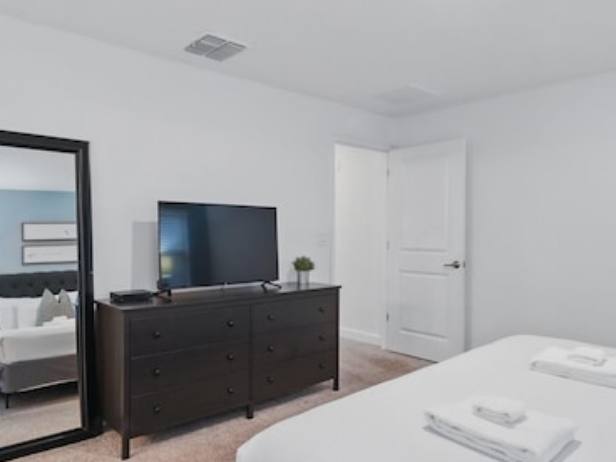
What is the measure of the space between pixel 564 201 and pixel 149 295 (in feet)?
10.8

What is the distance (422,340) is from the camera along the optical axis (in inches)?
182

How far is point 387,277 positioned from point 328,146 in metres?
1.55

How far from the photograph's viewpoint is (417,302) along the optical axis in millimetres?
4702

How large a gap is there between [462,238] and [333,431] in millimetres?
3301

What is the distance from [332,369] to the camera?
3.65m

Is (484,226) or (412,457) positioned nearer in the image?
(412,457)

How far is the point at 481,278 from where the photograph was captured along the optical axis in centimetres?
437

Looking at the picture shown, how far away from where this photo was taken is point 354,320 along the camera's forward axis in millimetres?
5543

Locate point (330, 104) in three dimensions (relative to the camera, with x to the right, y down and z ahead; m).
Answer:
(0.20, -1.17, 4.44)

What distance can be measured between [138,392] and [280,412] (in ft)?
3.51

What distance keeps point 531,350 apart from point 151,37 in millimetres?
2864

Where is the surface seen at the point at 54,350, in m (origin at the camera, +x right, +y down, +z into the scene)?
(-1.55, 0.73, 2.74)

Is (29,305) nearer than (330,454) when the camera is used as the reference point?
No

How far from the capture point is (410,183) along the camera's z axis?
15.7 feet

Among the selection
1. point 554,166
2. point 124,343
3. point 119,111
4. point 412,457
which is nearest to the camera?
point 412,457

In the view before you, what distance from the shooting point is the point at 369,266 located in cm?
540

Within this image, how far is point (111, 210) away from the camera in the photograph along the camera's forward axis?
3003 mm

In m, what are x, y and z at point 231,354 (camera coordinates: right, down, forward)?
(-0.50, 0.81, 2.99)

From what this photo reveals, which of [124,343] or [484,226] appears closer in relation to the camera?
[124,343]

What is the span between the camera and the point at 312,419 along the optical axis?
4.92 feet

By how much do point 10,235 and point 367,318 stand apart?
3799mm

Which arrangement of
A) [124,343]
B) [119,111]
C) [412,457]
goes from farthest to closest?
[119,111]
[124,343]
[412,457]
